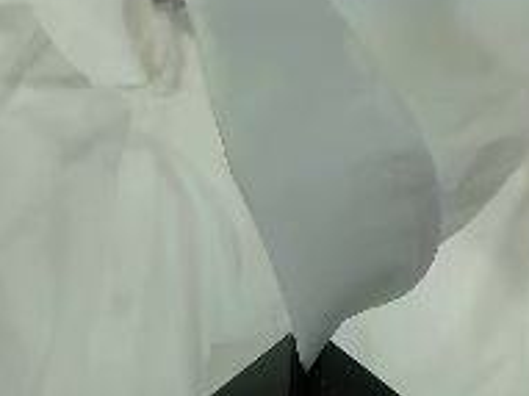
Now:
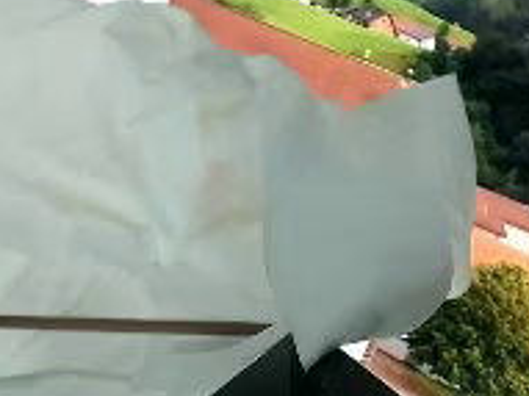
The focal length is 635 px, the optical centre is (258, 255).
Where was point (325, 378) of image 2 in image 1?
on the gripper
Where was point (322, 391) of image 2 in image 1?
on the gripper
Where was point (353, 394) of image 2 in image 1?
on the gripper
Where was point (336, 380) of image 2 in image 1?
on the gripper
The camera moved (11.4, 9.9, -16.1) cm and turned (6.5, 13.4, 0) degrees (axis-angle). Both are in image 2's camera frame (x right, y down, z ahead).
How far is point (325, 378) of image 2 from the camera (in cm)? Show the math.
In image 1: it moves with the camera, so can't triangulate
Depth ~ 13.4 cm
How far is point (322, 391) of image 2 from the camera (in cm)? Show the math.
In image 1: it moves with the camera, so can't triangulate
Depth ~ 12.7 cm
